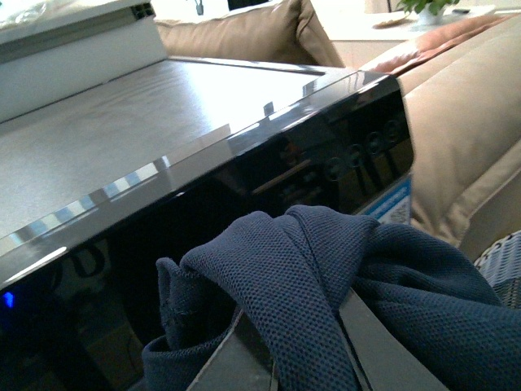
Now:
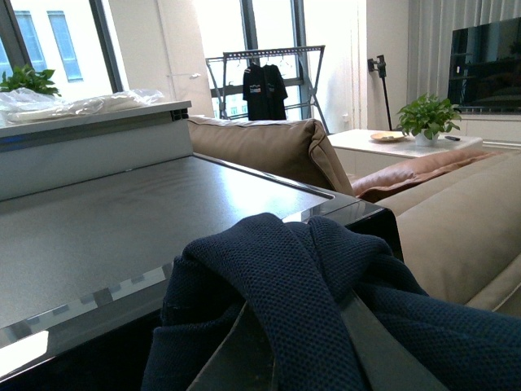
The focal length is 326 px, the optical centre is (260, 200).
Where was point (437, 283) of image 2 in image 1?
[446, 163]
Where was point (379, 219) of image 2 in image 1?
[383, 91]
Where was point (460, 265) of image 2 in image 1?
[471, 140]
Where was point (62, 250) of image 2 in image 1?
[27, 173]
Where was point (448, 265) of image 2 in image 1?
[458, 141]
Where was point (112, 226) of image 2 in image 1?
[81, 142]
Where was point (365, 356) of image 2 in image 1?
on the gripper
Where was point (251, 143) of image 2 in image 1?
[232, 37]
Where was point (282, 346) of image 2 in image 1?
on the gripper
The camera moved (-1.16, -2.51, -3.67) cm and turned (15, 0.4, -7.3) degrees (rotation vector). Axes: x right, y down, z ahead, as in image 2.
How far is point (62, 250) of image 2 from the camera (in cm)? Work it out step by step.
Same point in image 1: (27, 173)
Lens distortion: small
Corrected for the turn = (27, 173) rotated by (-15, -0.4, 7.3) degrees = (23, 229)
Disparity in x = 23 − 62 = -39 px
Pixels from centre = 23 − 260 = -237 px
Depth = (focal length × move right − pixels from centre × move ahead) / disparity = (326 × (-1.16) − (-237) × (-3.67)) / (-39) = (-378.16 − 869.79) / (-39) = -1247.95 / (-39) = 32.0 cm
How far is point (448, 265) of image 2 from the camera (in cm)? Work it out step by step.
Same point in image 1: (458, 141)
Lens distortion: small
Corrected for the turn = (458, 141) rotated by (-15, -0.4, 7.3) degrees = (455, 252)
Disparity in y = 252 − 265 = -13 px
Pixels from centre = 252 − 200 = 52 px
Depth = (focal length × move down − pixels from centre × move ahead) / disparity = (326 × (-2.51) − 52 × (-3.67)) / (-13) = (-818.26 − (-190.84)) / (-13) = -627.42 / (-13) = 48.3 cm
